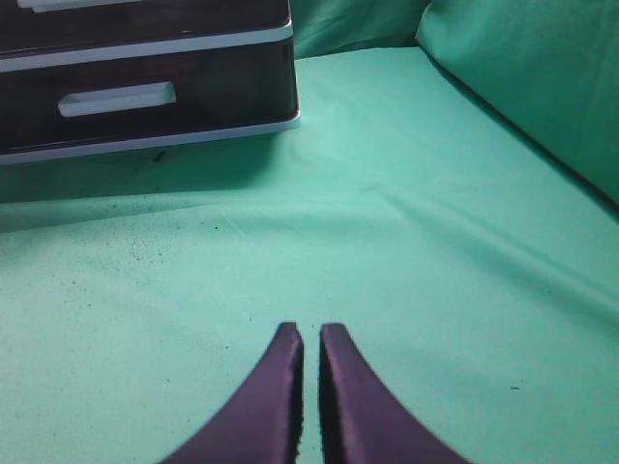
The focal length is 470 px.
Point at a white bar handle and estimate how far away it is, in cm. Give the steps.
Pixel: (133, 97)
Edges: (58, 107), (174, 92)
Size in pixels = √((174 - 58)² + (107 - 92)²) = 117 px
Real size ≈ 10.2 cm
Distance = focal length · real size / size in pixels = 470 · 10.2 / 117 = 41.0 cm
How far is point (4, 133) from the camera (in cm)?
44.9
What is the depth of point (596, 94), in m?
0.352
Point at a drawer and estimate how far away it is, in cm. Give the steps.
Pixel: (186, 97)
Edges: (140, 57), (151, 145)
Size in pixels = √((151 - 140)² + (145 - 57)²) = 89 px
Real size ≈ 8.0 cm
Distance = focal length · real size / size in pixels = 470 · 8.0 / 89 = 42.2 cm
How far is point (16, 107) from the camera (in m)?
0.437
